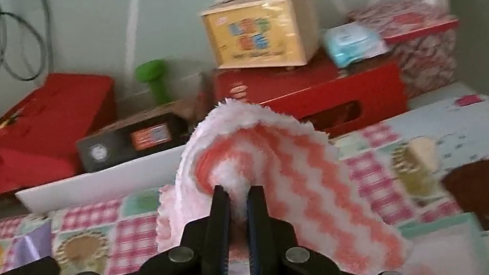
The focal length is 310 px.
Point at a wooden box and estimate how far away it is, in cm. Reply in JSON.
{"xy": [269, 28], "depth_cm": 54.4}
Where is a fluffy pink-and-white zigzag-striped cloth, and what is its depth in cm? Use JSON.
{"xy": [243, 144], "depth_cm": 11.9}
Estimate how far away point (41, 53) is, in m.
0.691
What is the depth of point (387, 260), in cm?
11.2
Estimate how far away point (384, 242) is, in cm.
11.3
